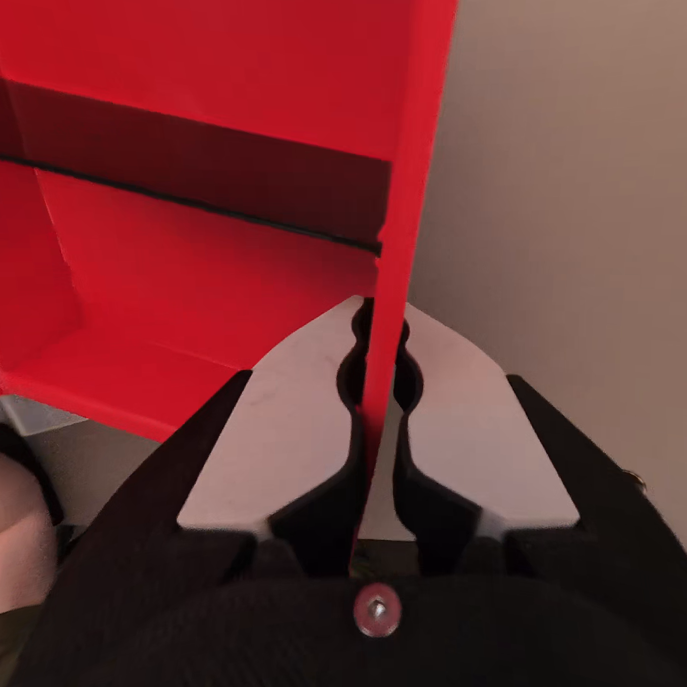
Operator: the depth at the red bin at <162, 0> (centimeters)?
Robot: Close to 14.5cm.
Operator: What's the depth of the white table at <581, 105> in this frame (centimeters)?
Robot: Somewhere near 23.0cm.
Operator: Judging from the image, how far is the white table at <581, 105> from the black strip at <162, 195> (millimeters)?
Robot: I get 255mm.
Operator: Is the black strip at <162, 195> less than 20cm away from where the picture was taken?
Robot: Yes
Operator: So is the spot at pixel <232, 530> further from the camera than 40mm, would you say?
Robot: Yes
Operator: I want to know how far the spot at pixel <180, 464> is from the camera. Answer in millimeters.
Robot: I'd estimate 78mm.
